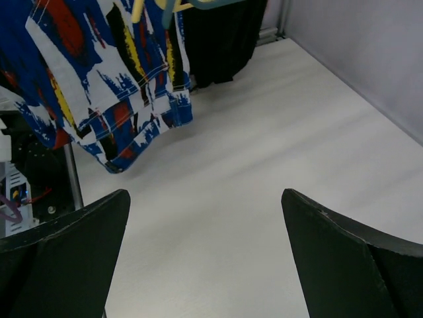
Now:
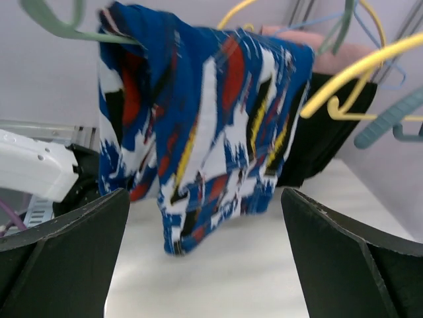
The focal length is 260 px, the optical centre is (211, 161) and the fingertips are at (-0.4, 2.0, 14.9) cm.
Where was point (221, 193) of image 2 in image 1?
[132, 117]
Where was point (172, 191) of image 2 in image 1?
[73, 128]
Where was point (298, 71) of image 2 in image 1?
out of view
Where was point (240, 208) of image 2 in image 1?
[164, 123]
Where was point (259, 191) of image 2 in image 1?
[175, 104]
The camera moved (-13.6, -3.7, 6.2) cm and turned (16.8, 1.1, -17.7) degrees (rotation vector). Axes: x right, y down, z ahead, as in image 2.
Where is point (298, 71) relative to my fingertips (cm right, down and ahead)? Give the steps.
Match in image 1: out of view, so can't triangulate
Depth by eye: about 28.9 cm
Right of the camera = (x - centre x) * depth / focal length = (298 - 211) * 28.9 / 260 = 9.7 cm
Down from the camera = (y - centre y) * depth / focal length = (71 - 161) * 28.9 / 260 = -10.0 cm
From the fingertips = (right, down, depth) - fingertips = (9.7, -10.0, 28.9) - (-0.4, 2.0, 14.9) = (10.1, -12.0, 14.0) cm
Between the fingers? no
